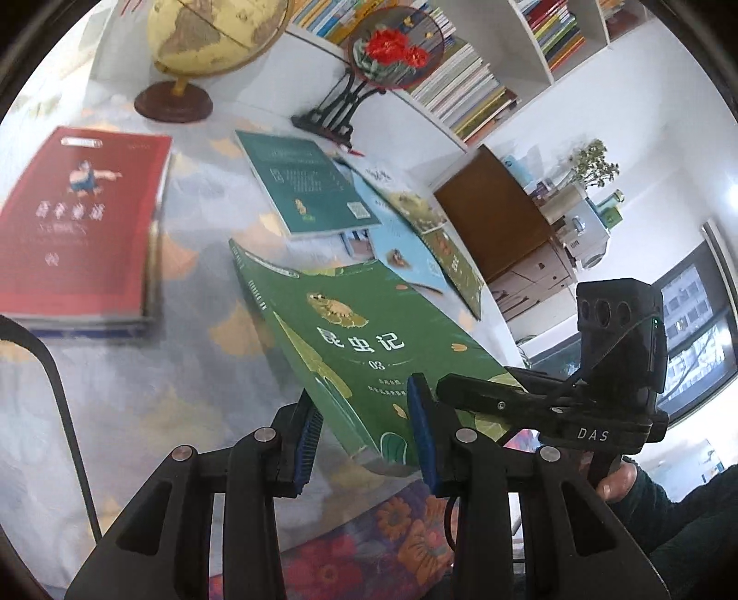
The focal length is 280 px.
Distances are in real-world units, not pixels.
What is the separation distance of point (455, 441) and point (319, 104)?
638 millimetres

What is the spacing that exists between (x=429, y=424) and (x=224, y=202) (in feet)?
0.942

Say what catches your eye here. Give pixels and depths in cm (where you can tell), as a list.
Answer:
- insect cover (351, 342)
- bench (139, 393): 13.3 cm

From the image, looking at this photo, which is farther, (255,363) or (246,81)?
(246,81)

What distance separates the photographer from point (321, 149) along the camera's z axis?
490 millimetres

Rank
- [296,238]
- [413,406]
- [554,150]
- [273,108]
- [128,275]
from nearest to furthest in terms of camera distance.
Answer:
[413,406], [128,275], [296,238], [273,108], [554,150]

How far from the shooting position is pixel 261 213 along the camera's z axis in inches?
11.41

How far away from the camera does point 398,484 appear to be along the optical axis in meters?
0.227

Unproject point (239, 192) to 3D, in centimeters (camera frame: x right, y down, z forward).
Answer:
(-14.4, -13.2, 28.2)

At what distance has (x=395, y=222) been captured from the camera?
17.92 inches

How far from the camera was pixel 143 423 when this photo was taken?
126mm

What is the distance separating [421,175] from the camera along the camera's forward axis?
809 millimetres

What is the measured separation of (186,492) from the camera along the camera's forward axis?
2.03 inches

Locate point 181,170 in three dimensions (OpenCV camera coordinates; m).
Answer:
(-0.203, -0.152, 0.237)

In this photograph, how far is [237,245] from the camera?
23.7cm

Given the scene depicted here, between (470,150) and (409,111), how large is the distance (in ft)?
0.962

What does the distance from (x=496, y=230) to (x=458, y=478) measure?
0.814 m

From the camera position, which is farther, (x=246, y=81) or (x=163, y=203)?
(x=246, y=81)
